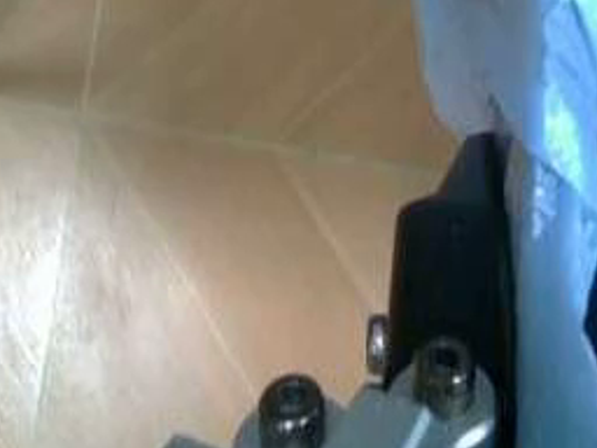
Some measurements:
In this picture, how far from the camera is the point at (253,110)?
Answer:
approximately 84.2 centimeters
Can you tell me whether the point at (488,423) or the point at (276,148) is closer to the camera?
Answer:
the point at (488,423)
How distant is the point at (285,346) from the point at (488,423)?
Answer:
approximately 72.5 centimeters
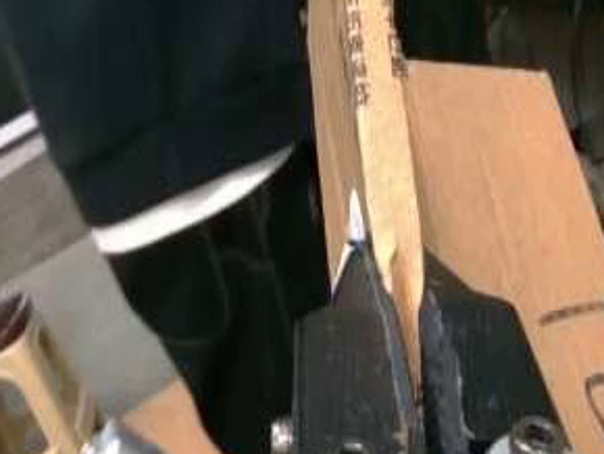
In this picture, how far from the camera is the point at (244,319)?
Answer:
approximately 70.1 centimeters
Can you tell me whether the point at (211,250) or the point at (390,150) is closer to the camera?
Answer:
the point at (390,150)
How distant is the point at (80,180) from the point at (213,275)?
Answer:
approximately 15.3 centimeters
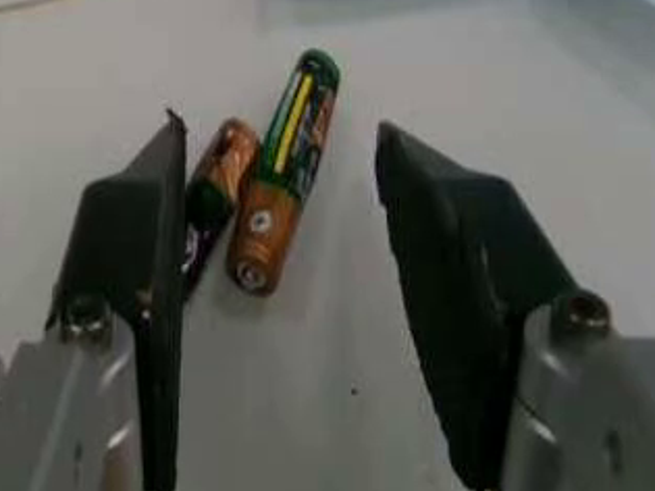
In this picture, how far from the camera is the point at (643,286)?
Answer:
approximately 13.3 centimeters
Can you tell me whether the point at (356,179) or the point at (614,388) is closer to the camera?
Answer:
the point at (614,388)
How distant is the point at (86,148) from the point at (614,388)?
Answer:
approximately 10.2 centimeters
